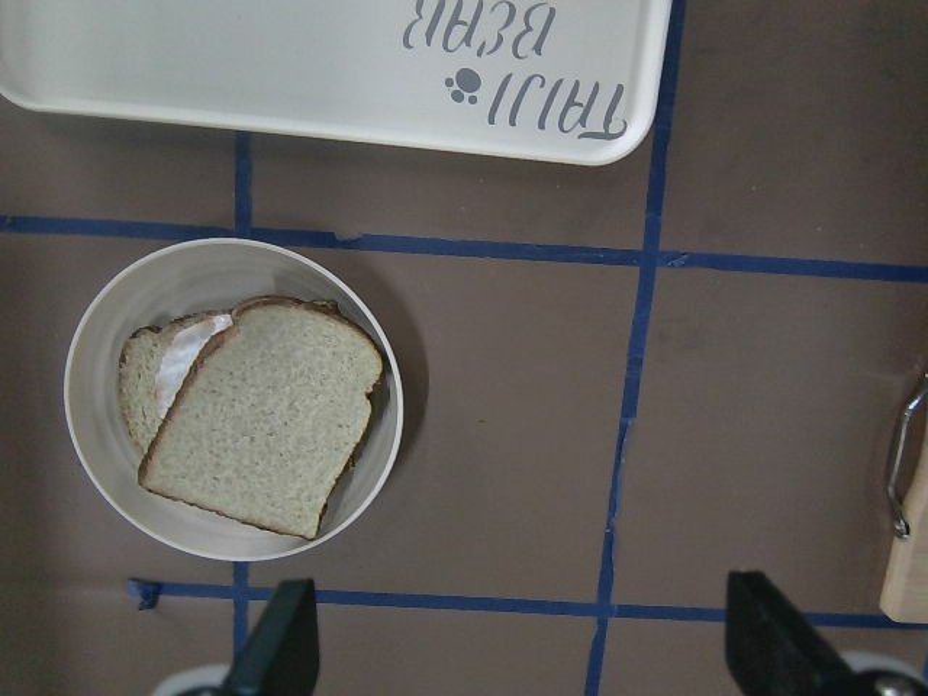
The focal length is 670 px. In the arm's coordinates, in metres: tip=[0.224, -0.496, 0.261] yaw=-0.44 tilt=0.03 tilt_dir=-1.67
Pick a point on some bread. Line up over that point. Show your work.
Bread: pixel (263, 428)
Going straight down, the gripper lands at: (482, 381)
Offset right in the image ≈ -0.129 m
Offset up in the image ≈ -0.017 m
Image right, in the arm's axes = (cos(yaw), sin(yaw)) = (cos(-0.44), sin(-0.44)) = (0.905, -0.426)
Image up, in the arm's axes = (-sin(yaw), cos(yaw)) = (0.426, 0.905)
Move = offset right · image right + offset up · image up = -0.129 · (0.905, -0.426) + (-0.017) · (0.426, 0.905) = (-0.124, 0.040) m
New position = tip + move = (0.224, -0.496) + (-0.124, 0.040) = (0.100, -0.456) m
Length of the move = √((-0.124)² + 0.040²) = 0.130 m
Lined up before moving (within 0.02 m)? 0.130 ≥ 0.02, so no
